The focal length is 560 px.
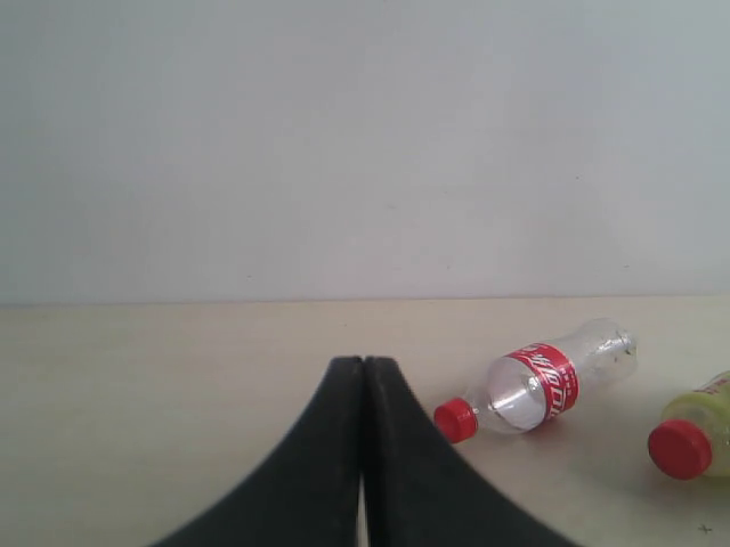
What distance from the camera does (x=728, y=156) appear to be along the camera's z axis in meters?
0.681

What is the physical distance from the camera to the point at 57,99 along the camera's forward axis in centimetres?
56.0

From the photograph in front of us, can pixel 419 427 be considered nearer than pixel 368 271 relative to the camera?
Yes

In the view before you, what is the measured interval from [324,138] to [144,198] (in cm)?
20.6

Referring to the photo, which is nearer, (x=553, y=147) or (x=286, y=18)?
(x=286, y=18)

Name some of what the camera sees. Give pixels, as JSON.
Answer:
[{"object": "clear bottle", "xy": [536, 386]}]

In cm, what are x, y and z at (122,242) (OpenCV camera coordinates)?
(-26.8, -0.7, 63.0)

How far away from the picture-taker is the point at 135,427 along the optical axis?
1.511ft

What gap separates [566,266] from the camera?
2.355ft

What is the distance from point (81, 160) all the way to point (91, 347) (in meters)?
0.193

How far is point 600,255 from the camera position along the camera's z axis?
28.26 inches

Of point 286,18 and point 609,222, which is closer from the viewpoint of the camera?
point 286,18

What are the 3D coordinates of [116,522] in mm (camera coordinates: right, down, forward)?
(-162, 180, 373)

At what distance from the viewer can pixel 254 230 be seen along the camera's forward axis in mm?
643

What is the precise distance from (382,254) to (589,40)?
32.4cm

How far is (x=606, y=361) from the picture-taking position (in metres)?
0.513

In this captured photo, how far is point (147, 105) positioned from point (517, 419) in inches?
18.04

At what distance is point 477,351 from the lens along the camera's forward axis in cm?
59.9
